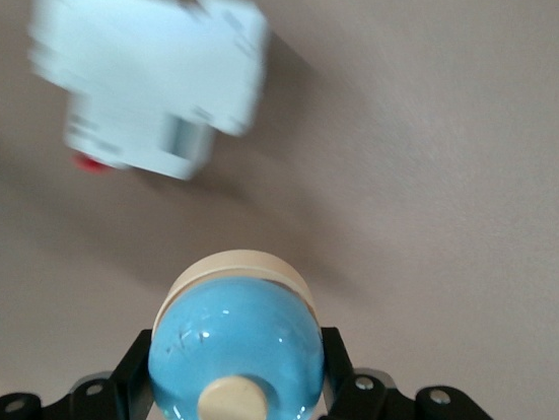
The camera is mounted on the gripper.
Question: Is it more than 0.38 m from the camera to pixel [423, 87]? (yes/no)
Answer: No.

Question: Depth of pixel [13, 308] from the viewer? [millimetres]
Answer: Roughly 209 mm.

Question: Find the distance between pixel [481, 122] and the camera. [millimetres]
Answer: It's roughly 171 mm from the lens.

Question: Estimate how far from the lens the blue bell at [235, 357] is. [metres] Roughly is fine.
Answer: 0.11 m from the camera.

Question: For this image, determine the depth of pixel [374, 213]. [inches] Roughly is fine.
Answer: 7 in, roughly.

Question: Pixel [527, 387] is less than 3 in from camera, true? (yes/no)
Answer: No.

